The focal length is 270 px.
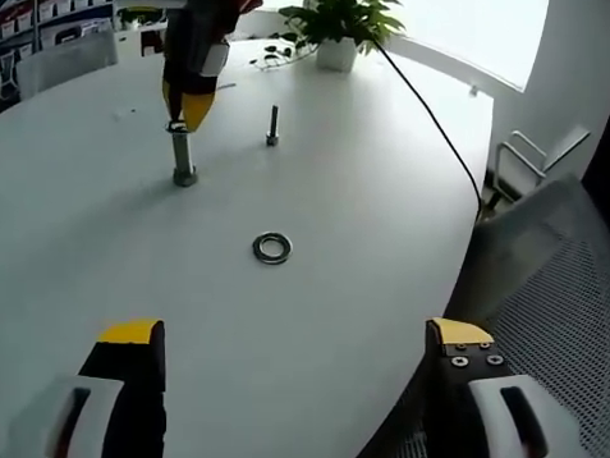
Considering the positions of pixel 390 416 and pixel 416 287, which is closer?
pixel 390 416

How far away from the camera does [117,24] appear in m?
2.29

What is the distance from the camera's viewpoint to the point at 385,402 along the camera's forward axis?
6.47 inches

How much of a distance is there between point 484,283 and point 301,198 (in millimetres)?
232

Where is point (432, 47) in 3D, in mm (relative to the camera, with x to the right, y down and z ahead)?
(1155, -1538, 1781)

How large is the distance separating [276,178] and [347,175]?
9.4 centimetres

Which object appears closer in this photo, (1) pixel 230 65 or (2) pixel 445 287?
(2) pixel 445 287

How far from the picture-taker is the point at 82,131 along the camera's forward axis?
34.8cm

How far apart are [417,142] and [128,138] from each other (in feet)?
1.70

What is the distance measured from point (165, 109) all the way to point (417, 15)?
2.50 meters

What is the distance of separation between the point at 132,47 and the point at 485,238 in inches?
122.83

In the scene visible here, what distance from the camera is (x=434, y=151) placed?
1.514ft

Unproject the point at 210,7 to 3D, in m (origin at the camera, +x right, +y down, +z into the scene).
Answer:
(-0.071, -0.170, 0.147)

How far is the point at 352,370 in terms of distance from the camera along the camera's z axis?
0.18 meters

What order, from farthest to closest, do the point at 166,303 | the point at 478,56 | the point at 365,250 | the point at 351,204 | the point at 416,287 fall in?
the point at 478,56, the point at 351,204, the point at 365,250, the point at 416,287, the point at 166,303

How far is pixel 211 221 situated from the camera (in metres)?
0.26

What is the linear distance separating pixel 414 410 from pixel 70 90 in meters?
1.03

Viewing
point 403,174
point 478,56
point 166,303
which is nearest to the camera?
point 166,303

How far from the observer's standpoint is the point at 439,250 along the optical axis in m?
0.28

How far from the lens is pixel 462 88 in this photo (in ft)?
3.89

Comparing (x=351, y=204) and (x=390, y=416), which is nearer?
(x=390, y=416)

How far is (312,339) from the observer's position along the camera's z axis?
0.20 m

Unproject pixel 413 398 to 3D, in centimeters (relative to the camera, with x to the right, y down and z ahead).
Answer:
(8.5, 13.1, 16.7)
